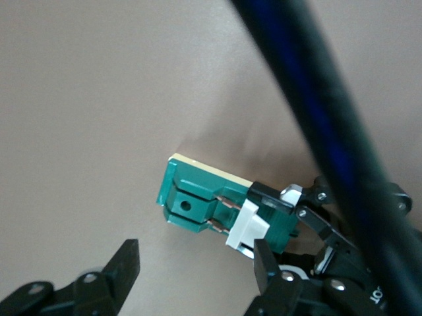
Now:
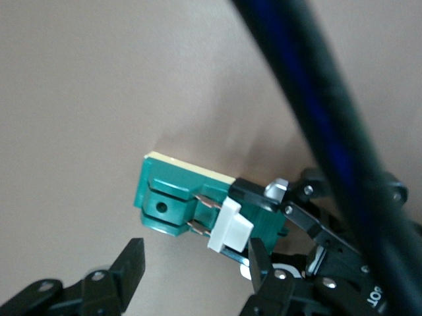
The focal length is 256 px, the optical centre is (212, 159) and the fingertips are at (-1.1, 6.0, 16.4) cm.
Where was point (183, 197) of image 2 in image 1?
[206, 197]
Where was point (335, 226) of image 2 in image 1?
[344, 229]
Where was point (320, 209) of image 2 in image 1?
[330, 214]
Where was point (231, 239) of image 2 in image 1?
[248, 237]
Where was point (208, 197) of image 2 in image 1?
[228, 198]
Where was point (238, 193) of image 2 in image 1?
[256, 196]
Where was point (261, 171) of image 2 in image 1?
[277, 176]
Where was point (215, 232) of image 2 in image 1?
[233, 230]
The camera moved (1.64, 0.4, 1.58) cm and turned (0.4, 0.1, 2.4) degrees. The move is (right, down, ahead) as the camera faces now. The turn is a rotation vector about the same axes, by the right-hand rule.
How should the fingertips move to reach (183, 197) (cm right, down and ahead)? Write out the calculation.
Same point in image 1: (206, 197)
Lens distortion: small
With the camera's turn undone = (206, 197) rotated by (-0.4, -0.1, -2.4) degrees = (207, 199)
Disparity in x = 207 - 183 = 24 px
Pixels from centre = 207 - 212 = -5 px
Depth = (focal length * move right - pixels from centre * move ahead) / disparity = (256 * 1.64 - (-5) * 1.58) / 24 = (419.84 - (-7.9)) / 24 = 427.74 / 24 = 17.8 cm
Right of the camera = (x - centre x) * depth / focal length = (183 - 212) * 17.8 / 256 = -2.0 cm
Down from the camera = (y - centre y) * depth / focal length = (197 - 159) * 17.8 / 256 = 2.6 cm
From the fingertips = (right, down, depth) - fingertips = (-2.0, 2.6, 17.8) - (-1.1, 6.0, 16.4) = (-0.9, -3.4, 1.4) cm
Would closing now pinch that exact spot? no
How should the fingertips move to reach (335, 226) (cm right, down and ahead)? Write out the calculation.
Same point in image 1: (344, 229)
Lens distortion: small
With the camera's turn undone = (344, 229) rotated by (-0.4, -0.1, -2.4) degrees = (347, 225)
Disparity in x = 347 - 335 = 12 px
Pixels from centre = 347 - 212 = 135 px
Depth = (focal length * move right - pixels from centre * move ahead) / disparity = (256 * 1.64 - 135 * 1.58) / 12 = (419.84 - 213.3) / 12 = 206.54 / 12 = 17.2 cm
Right of the camera ≈ 8.4 cm
Down from the camera ≈ 4.6 cm
From the fingertips = (right, down, depth) - fingertips = (8.4, 4.6, 17.2) - (-1.1, 6.0, 16.4) = (9.5, -1.4, 0.8) cm
Would closing now pinch that exact spot? no
